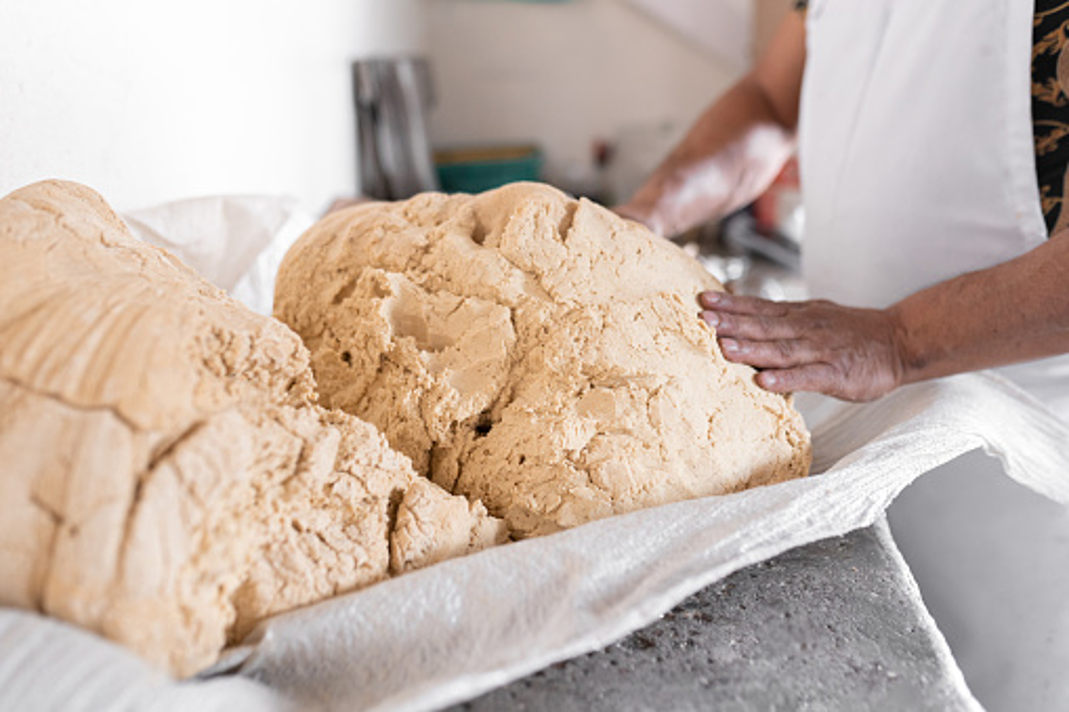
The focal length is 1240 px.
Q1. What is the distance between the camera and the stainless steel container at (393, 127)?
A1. about 2.16 m

